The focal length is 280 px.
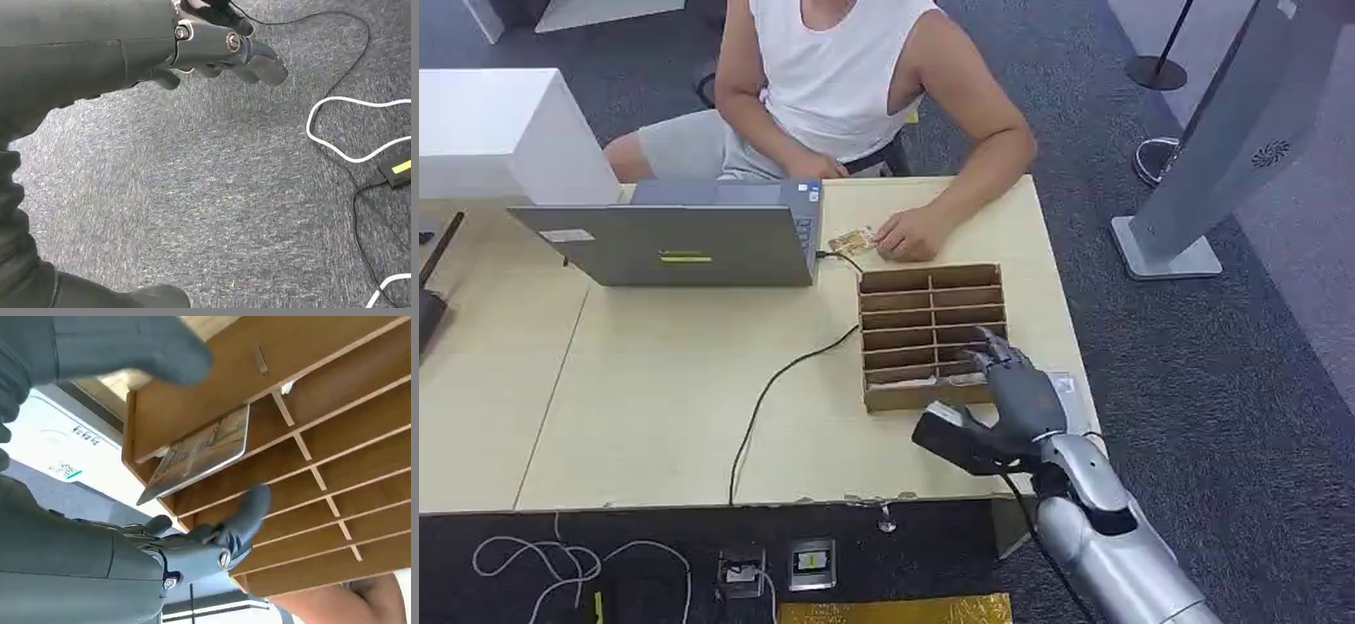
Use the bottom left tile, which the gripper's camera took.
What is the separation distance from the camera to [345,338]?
0.419 ft

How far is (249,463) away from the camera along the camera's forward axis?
0.616 ft

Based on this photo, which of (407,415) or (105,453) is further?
(105,453)

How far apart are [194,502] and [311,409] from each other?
97 millimetres

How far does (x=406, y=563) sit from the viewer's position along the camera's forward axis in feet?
0.652

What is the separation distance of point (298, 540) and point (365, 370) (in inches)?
5.12

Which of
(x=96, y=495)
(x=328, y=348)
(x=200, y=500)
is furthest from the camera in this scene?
(x=96, y=495)

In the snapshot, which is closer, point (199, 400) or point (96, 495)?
point (199, 400)

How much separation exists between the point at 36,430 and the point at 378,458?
0.229m

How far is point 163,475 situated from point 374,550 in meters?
0.177

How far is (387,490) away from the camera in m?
0.180

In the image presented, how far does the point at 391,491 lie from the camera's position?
0.178m

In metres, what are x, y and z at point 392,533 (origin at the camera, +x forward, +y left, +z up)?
(0.189, -0.124, -0.043)

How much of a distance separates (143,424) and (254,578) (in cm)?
16.7

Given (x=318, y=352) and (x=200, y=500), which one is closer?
(x=318, y=352)

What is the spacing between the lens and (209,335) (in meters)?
0.190

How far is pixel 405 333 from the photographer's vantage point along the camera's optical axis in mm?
140

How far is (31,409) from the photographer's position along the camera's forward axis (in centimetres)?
18.2

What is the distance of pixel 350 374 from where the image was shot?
14.8cm

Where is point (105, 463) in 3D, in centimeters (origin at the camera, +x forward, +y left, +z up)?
(24.0, 8.8, 0.6)

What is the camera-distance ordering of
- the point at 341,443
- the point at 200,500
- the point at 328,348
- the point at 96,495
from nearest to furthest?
1. the point at 328,348
2. the point at 341,443
3. the point at 200,500
4. the point at 96,495

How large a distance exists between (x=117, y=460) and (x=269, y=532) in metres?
0.139

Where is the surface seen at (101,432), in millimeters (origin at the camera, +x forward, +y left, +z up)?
(209, 79, 29)
